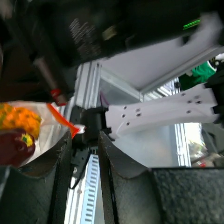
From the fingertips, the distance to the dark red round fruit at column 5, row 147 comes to 6 in.
